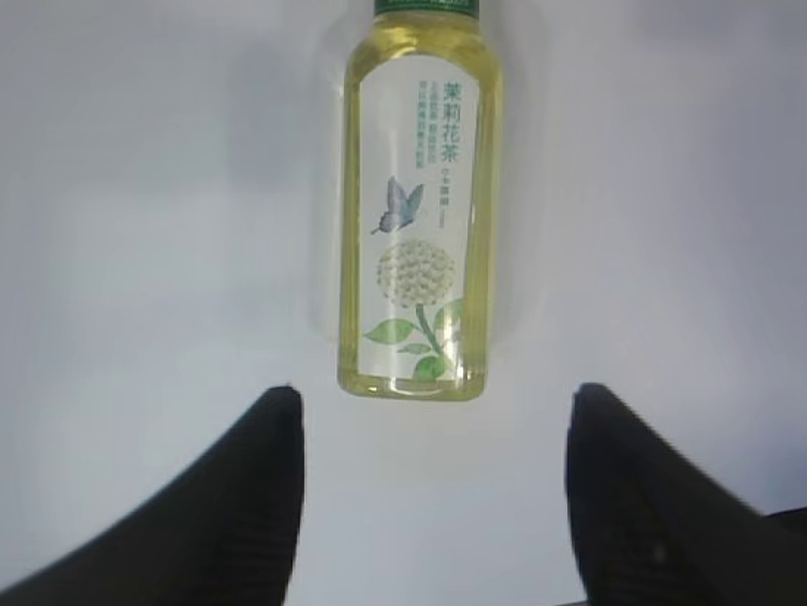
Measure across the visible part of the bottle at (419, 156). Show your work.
True size ~ 5.7 cm
Edges: (346, 153), (498, 160)
Size in the image = sqrt((498 - 346)**2 + (160 - 153)**2) = 152 px
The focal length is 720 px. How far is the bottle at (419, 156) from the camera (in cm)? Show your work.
Distance from the camera = focal length * true size / size in the image = 720 * 5.7 / 152 = 27.0 cm
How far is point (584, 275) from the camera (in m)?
0.33
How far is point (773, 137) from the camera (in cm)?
31.8
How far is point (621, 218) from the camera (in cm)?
32.3
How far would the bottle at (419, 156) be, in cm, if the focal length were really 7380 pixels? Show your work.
Distance from the camera = focal length * true size / size in the image = 7380 * 5.7 / 152 = 276.8 cm
